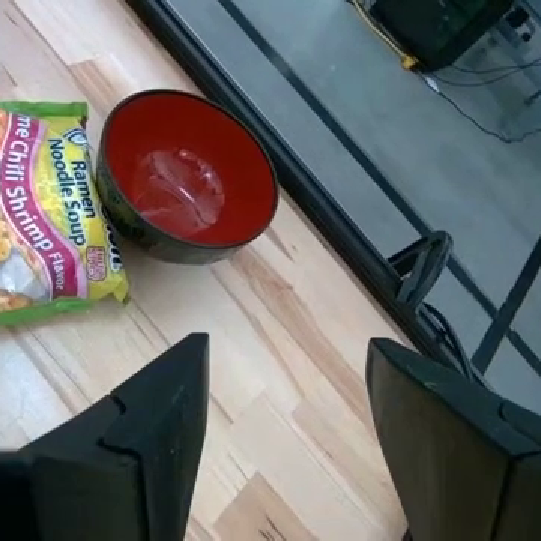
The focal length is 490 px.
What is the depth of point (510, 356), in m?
1.93
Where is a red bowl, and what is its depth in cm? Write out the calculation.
Location: (187, 175)
Edge pixels: (102, 151), (274, 208)
Size in pixels = sqrt((274 - 102)^2 + (208 - 151)^2) = 181 px
Physical size ≈ 11.2 cm
Depth = focal length * physical size / size in pixels = 490 * 11.2 / 181 = 30.3 cm
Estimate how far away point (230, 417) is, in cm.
31.4
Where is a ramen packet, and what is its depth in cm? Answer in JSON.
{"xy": [26, 257], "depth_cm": 25.5}
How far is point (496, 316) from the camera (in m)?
2.01
